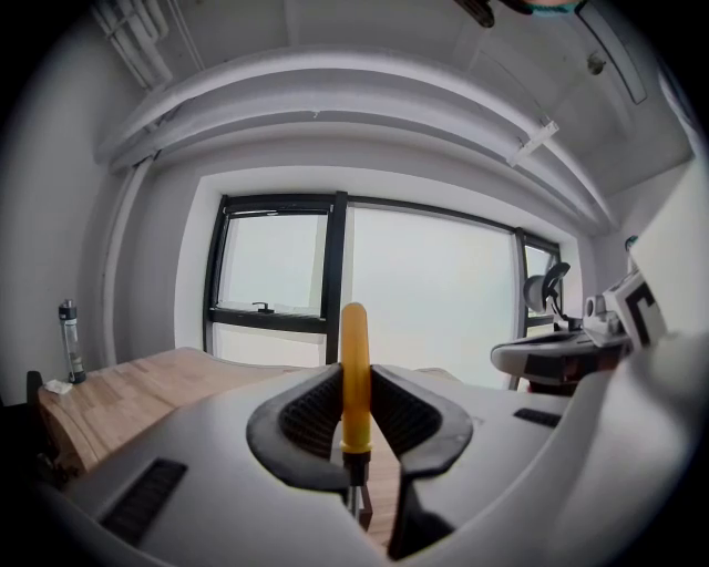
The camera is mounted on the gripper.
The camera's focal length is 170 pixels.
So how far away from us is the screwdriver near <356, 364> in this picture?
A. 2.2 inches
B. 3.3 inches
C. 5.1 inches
B. 3.3 inches
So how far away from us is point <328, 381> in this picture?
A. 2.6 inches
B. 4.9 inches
A. 2.6 inches
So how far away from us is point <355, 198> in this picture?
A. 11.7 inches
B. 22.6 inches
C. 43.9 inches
C. 43.9 inches
